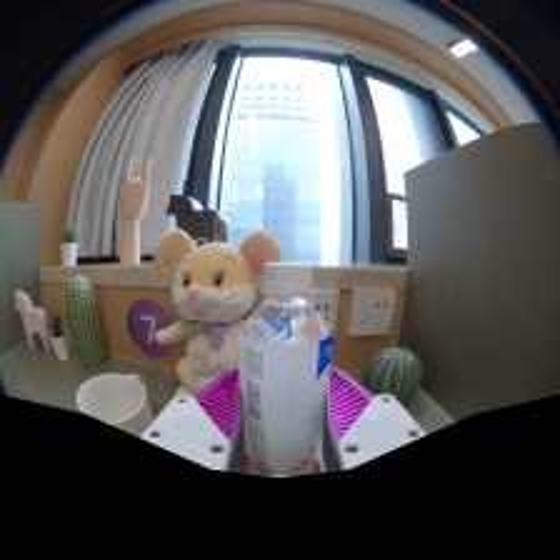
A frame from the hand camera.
Taking depth into account, what's the distance between the spot at pixel (x=161, y=203) and the spot at pixel (x=236, y=161)? [centimetres] Round it. Number only. Answer: 48
Which sits further from the lens, the spot at pixel (x=353, y=308) or the spot at pixel (x=161, y=203)? Answer: spot at pixel (x=161, y=203)
What distance is the spot at pixel (x=298, y=253) from the camera at? [centimetres] Round it. Number only. Answer: 105
What is the distance between the camera and the spot at pixel (x=331, y=128)? [centimetres] Round it. Number only. Answer: 98
Which sits closer to the camera, the spot at pixel (x=393, y=156) or the spot at pixel (x=443, y=303), in this frame? Answer: spot at pixel (x=443, y=303)
What's the range from the camera to the spot at pixel (x=236, y=161)? [centimetres] Round it. Number only. Answer: 95
Determine the distance from the spot at pixel (x=331, y=128) to the spot at pixel (x=353, y=308). [centimetres] Round it. Number only. Answer: 109
